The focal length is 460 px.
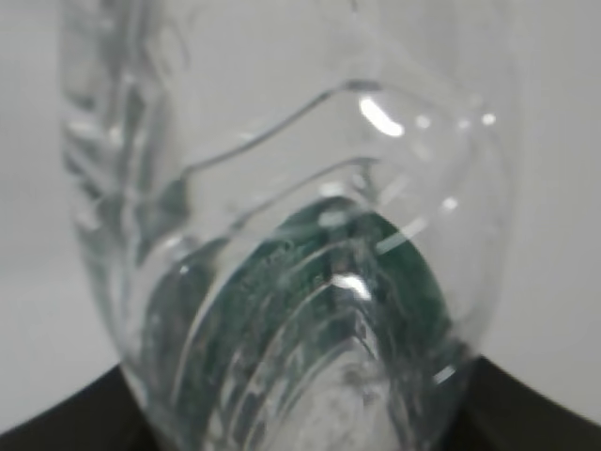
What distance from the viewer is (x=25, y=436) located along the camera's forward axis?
6.1 centimetres

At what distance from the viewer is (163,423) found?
76 millimetres

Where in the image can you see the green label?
[319, 301]

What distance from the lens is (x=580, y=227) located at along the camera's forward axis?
40.7 cm

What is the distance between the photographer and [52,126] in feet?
0.908

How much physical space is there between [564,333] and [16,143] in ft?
1.443

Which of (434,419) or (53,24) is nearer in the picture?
(434,419)

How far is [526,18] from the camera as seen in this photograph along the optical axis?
0.411 meters

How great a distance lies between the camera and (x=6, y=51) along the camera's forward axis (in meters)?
0.244

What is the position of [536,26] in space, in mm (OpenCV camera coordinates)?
(206, -160, 410)

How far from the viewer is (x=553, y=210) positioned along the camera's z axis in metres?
0.417

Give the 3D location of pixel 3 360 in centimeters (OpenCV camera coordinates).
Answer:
(-18.3, 9.3, 28.4)

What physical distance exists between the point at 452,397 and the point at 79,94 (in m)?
0.289

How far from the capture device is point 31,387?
1.004ft

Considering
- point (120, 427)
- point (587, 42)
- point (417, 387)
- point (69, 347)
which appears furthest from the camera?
point (587, 42)

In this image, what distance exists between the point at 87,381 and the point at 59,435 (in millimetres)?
329

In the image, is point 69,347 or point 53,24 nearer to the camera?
point 53,24

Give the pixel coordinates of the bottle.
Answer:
[283, 188]

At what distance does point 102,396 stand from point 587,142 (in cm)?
44.5
